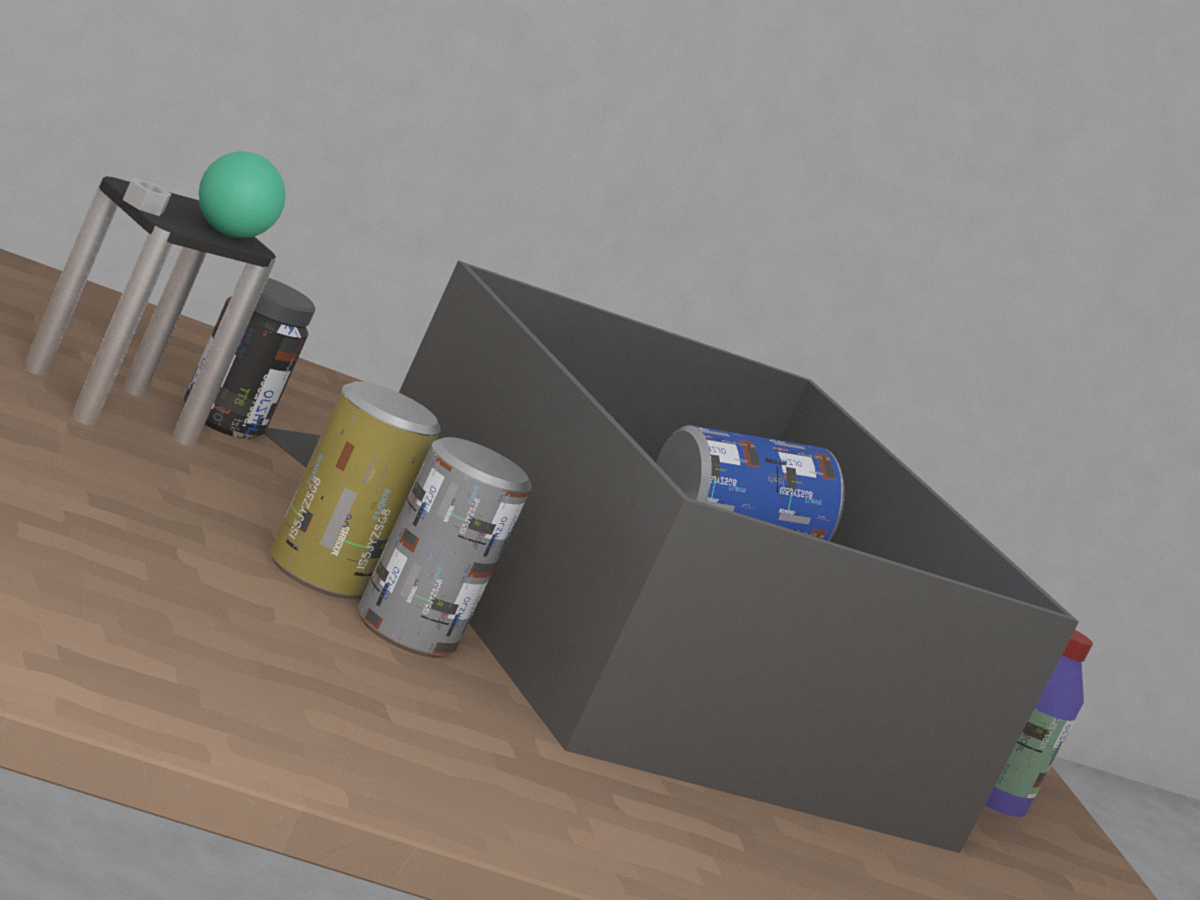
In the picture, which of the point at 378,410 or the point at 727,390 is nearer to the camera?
the point at 378,410

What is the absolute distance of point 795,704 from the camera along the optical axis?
202.9cm

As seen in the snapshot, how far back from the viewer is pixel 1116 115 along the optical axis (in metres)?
5.136

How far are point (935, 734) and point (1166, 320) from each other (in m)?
3.329

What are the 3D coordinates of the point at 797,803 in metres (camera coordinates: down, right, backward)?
(0.218, 0.122, -2.060)

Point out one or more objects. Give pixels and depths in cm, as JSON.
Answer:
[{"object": "nut", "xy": [147, 196], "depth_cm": 214.3}]

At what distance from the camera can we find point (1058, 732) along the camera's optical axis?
88.00 inches

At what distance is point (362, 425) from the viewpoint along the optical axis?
6.642 ft

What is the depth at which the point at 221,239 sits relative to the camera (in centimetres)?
216.8

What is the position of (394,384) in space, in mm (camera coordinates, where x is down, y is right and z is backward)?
(-97, -303, -4913)

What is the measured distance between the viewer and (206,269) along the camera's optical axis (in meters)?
4.747

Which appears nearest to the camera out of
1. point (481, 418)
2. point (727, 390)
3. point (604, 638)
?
point (604, 638)

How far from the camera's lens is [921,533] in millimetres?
2243

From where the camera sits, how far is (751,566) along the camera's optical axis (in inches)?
77.78

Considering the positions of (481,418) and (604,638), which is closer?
(604,638)

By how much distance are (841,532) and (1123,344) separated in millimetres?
3059

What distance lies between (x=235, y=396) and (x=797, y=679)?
47.3cm

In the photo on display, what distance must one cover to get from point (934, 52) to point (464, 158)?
2.429 feet
